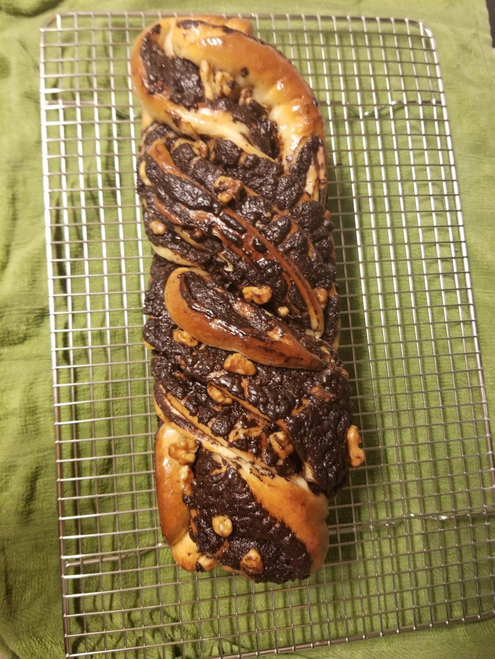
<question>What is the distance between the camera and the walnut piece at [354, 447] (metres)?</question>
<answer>0.344 m or so.</answer>
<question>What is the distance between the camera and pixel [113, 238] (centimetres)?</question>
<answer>44.8 cm.</answer>
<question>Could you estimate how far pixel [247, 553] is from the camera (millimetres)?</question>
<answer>Roughly 330 mm from the viewpoint.</answer>
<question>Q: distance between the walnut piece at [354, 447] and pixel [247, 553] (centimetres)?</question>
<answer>approx 8.0 cm</answer>
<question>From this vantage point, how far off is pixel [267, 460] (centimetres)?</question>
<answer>The depth is 32.7 cm.</answer>
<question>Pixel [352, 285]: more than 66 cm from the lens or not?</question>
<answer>no</answer>
